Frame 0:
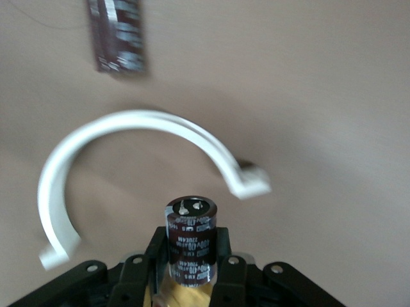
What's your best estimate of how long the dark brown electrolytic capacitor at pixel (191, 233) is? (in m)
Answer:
That's around 0.052 m.
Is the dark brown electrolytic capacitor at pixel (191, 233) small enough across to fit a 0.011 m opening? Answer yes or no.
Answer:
No.
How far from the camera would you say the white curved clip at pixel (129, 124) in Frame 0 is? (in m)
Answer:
Roughly 0.176 m.
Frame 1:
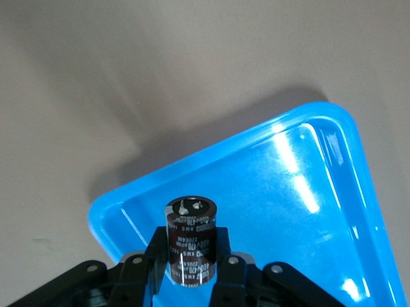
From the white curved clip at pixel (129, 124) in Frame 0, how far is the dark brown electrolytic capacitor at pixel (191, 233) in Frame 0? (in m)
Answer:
Roughly 0.091 m.
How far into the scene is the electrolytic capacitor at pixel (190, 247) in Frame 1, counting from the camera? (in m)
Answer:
0.135 m from the camera.
